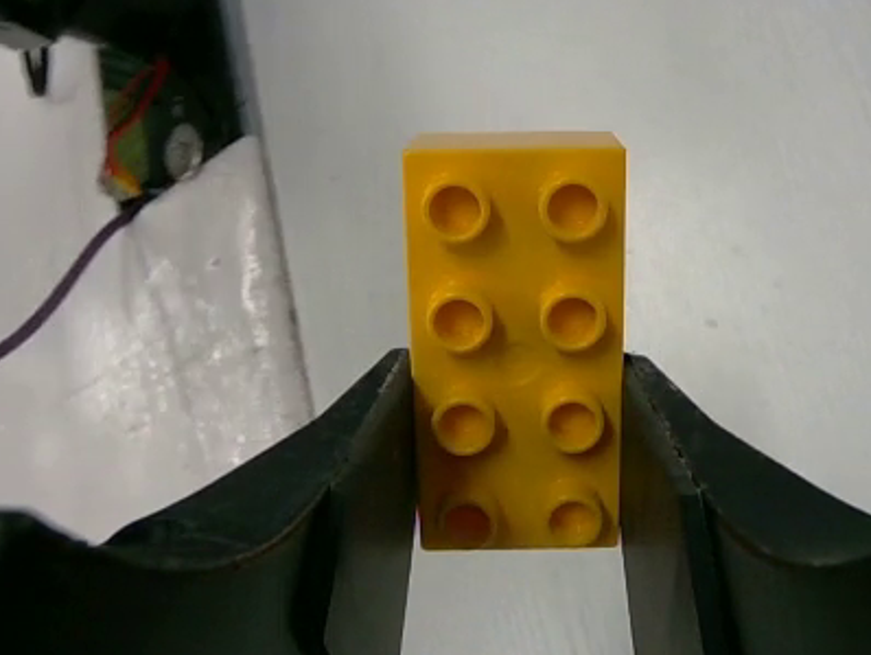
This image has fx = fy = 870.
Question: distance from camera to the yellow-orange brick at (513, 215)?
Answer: 12.2 centimeters.

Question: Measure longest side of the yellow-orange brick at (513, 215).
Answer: 6.3 centimeters.

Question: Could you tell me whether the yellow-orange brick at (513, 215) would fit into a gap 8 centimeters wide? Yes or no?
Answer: Yes.

